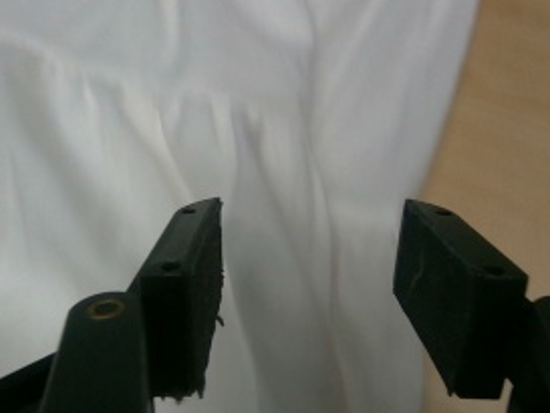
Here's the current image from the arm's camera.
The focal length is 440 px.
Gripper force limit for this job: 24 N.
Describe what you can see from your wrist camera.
A white, wrinkled piece of fabric with a gathered seam covers most of a tan surface, which shows along the right side. My two dark gripper jaws are open in the lower part of the view, with nothing clearly held between them.

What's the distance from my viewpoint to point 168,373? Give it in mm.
75 mm

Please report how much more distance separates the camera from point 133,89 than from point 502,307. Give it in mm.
143 mm

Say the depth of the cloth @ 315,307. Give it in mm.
162 mm

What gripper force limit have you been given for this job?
24 N

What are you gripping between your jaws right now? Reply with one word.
Nothing

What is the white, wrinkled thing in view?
A piece of white fabric

